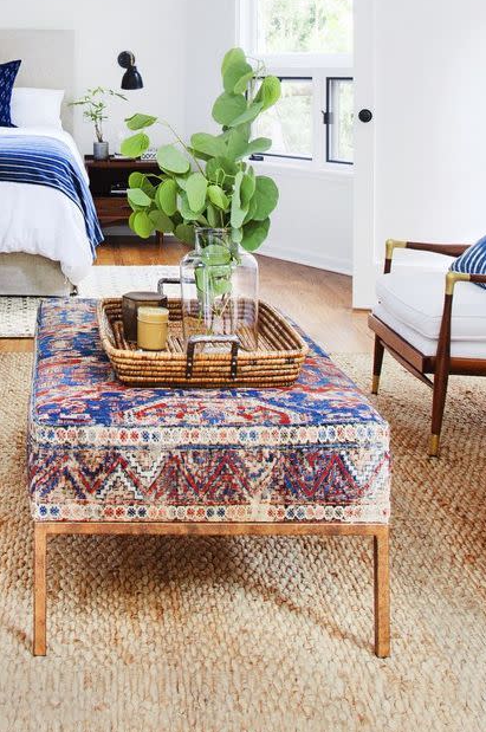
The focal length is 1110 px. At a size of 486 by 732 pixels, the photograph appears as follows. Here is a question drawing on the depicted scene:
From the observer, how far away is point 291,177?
291 inches

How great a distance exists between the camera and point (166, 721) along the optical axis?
1.87 m

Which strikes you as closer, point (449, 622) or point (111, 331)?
point (449, 622)

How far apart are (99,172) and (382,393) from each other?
4.52 meters

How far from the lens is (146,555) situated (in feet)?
8.46

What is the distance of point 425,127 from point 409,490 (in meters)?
2.84

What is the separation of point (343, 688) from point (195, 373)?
71 cm

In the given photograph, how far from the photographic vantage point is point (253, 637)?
2.19 metres

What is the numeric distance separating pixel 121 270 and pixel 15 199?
4.74ft

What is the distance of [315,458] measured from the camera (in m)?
2.09

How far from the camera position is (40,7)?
26.8 feet

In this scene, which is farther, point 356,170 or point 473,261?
point 356,170

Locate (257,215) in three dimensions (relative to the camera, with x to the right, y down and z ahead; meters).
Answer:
(0.03, -0.36, 2.67)

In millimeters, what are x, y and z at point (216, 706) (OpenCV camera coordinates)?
(-45, 590, 1922)

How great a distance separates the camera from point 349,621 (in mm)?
2269

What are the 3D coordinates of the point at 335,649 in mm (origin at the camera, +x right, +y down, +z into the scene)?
(178, 549, 2143)

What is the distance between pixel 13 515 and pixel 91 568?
16.9 inches

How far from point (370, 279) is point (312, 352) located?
3.02 metres

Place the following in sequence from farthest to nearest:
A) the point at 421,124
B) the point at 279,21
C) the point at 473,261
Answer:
1. the point at 279,21
2. the point at 421,124
3. the point at 473,261

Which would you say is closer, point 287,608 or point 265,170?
point 287,608

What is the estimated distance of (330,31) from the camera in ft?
23.3

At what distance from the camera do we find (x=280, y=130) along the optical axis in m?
7.55

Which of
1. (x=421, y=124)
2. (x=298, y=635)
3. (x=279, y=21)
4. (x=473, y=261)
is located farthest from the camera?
(x=279, y=21)
